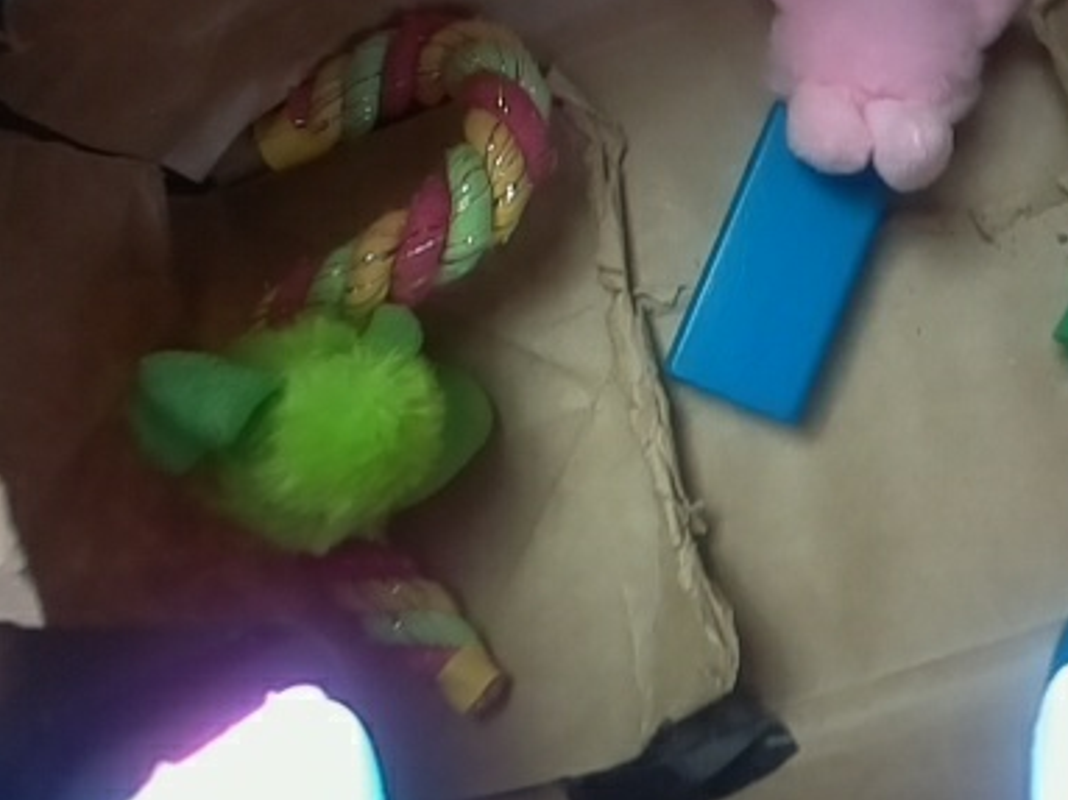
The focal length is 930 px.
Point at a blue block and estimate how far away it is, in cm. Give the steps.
Location: (798, 232)
Edges: (717, 237), (851, 293)
Apparent size = sqrt((851 - 717)^2 + (293 - 237)^2) = 145 px
Real size: about 3.0 cm
Depth = focal length * real size / apparent size = 930 * 3.0 / 145 = 19.2 cm
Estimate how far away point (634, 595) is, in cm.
19.9
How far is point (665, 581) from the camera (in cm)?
19.3
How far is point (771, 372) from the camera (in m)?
0.19
